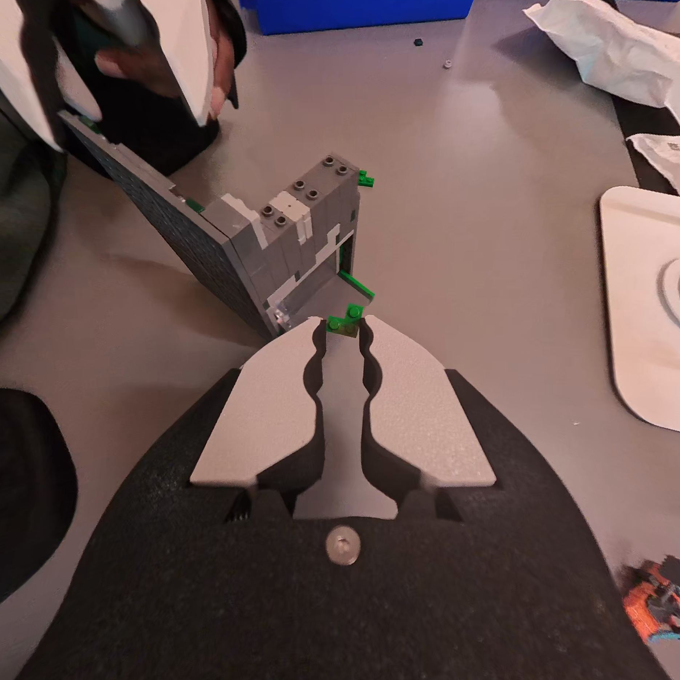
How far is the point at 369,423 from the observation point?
0.251 ft

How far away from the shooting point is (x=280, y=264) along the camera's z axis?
0.134 meters

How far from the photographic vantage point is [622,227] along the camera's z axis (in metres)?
0.261

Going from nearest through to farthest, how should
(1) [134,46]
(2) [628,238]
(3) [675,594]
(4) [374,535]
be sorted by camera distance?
(4) [374,535] < (3) [675,594] < (1) [134,46] < (2) [628,238]

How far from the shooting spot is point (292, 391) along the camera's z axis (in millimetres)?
86

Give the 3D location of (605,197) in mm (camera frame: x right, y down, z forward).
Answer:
(250, -133, 273)

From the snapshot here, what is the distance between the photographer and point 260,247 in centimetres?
11.6

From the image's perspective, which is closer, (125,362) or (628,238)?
(125,362)

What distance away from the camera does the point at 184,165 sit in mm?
284

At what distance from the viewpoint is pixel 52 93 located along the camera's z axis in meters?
0.125

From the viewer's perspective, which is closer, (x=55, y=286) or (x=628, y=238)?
(x=55, y=286)

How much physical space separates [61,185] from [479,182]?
38.9cm

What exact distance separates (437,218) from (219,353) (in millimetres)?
220

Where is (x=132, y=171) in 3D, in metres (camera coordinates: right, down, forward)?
(-0.078, -0.063, 0.111)

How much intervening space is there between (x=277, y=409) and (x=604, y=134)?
444 millimetres

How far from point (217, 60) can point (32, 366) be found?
245mm

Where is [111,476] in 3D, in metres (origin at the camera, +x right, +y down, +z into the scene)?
(-0.146, 0.088, 0.190)

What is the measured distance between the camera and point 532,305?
0.237 m

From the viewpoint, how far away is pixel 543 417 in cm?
20.7

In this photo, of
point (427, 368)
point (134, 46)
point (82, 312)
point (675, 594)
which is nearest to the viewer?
point (427, 368)

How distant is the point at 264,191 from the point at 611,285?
0.312 metres

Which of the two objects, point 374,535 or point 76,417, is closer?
point 374,535

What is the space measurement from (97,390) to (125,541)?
0.664 feet
